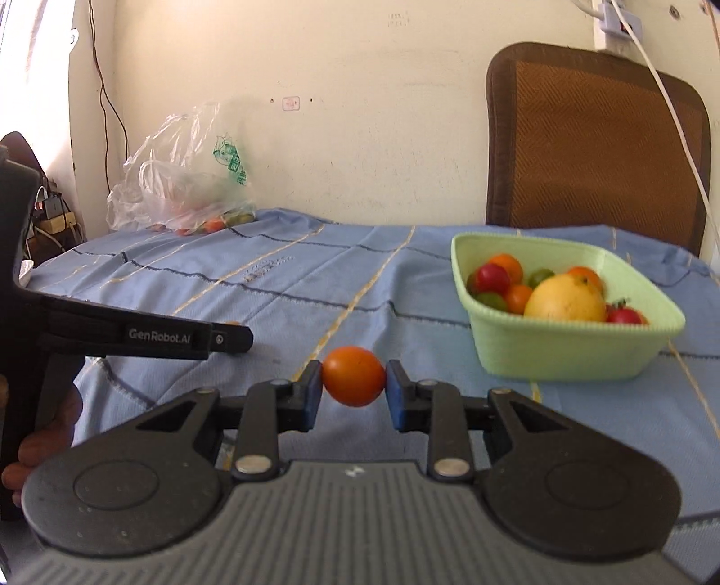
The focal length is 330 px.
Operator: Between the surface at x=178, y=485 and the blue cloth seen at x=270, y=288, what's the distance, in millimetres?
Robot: 299
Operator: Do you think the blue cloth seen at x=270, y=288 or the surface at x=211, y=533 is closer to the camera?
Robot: surface at x=211, y=533
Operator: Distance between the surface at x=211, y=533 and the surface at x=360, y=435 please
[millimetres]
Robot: 139
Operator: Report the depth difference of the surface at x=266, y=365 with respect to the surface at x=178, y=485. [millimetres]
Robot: 179
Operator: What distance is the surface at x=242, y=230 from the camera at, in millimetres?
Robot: 551
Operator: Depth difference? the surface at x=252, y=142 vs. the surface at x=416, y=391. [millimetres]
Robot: 468
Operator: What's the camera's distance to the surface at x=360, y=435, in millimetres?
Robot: 168
